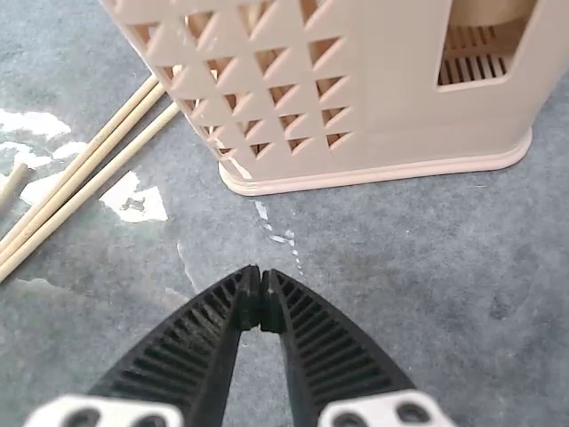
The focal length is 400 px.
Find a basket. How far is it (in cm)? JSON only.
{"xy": [374, 108], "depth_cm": 14.2}
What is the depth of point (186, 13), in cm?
10.4
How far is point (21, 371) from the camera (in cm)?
18.3
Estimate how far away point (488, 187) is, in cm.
17.7
